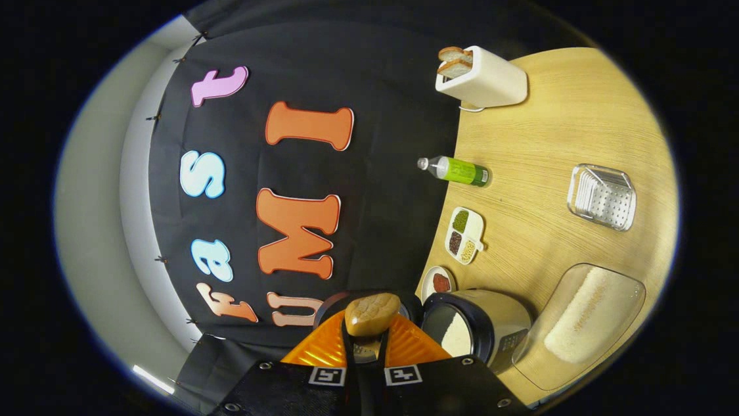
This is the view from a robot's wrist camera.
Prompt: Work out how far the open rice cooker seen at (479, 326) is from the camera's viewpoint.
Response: It's 24.2 cm away.

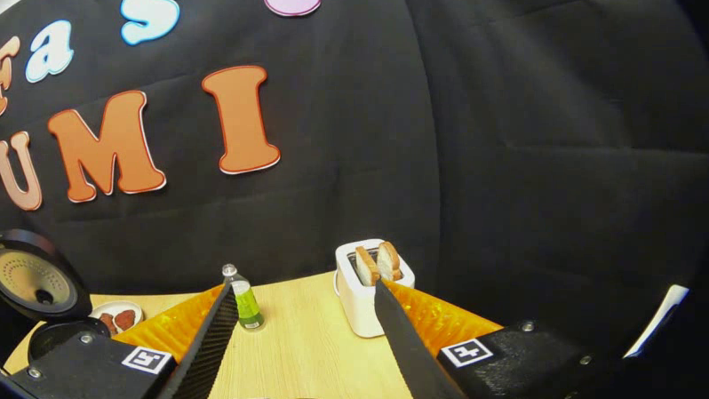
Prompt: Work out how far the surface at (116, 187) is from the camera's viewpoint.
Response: It's 59.0 cm away.

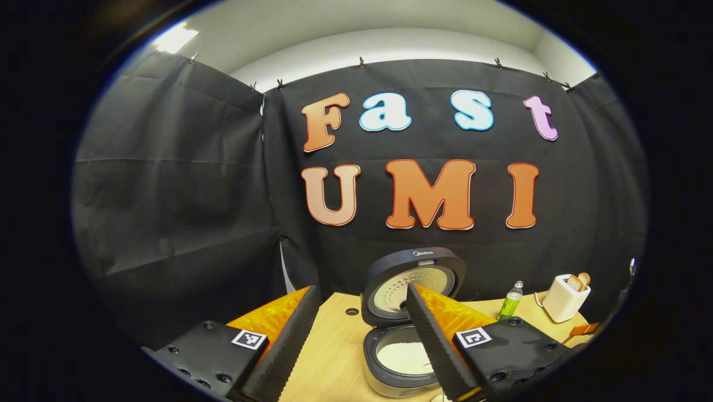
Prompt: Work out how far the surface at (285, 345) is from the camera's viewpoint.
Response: It's 6.6 cm away.

